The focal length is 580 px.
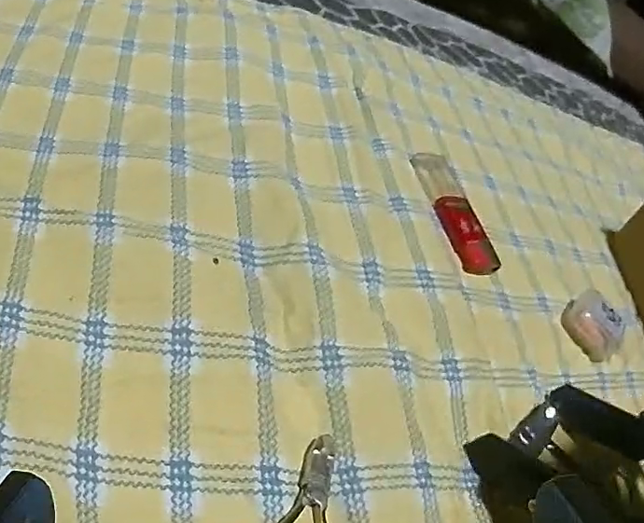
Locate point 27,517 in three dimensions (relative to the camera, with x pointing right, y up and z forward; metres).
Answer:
(-0.053, -0.045, 0.086)

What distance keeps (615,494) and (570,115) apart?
39.1 cm

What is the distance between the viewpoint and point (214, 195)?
0.238 m

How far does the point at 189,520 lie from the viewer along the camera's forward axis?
152 mm

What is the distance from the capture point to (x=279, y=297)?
0.217m

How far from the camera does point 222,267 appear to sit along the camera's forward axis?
8.44 inches

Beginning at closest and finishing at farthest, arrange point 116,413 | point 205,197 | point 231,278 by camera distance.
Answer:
1. point 116,413
2. point 231,278
3. point 205,197

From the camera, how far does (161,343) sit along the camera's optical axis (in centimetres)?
18.4

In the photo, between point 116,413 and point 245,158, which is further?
point 245,158

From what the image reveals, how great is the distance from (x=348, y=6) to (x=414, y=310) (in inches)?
12.08

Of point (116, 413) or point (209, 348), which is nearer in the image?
point (116, 413)

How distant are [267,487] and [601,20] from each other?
3.666 ft

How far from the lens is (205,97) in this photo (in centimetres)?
27.9

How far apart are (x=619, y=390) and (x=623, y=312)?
6.8 centimetres

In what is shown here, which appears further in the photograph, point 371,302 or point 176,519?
point 371,302

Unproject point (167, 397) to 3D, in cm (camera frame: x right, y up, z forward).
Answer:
(-4.9, -4.2, 17.3)

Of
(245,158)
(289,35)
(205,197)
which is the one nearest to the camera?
(205,197)

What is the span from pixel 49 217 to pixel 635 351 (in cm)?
31.7

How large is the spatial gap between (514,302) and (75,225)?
0.210 m

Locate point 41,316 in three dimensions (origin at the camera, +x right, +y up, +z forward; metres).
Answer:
(-0.091, -0.017, 0.171)

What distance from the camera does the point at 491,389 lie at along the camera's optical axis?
0.235 meters

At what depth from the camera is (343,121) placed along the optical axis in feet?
1.031

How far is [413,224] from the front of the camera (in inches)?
11.00
